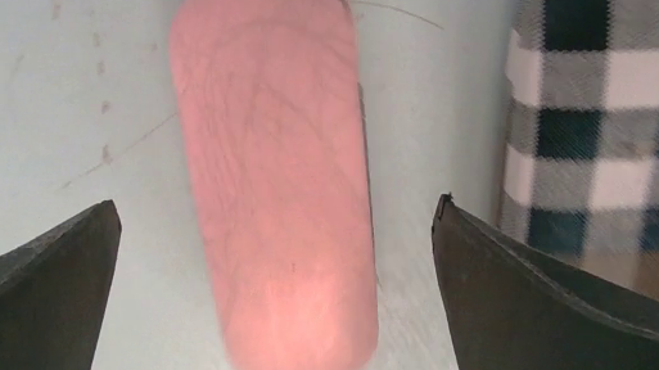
- From the tips of the fingers, how far is it to the plaid case seen at <621, 45>?
- 11.2 centimetres
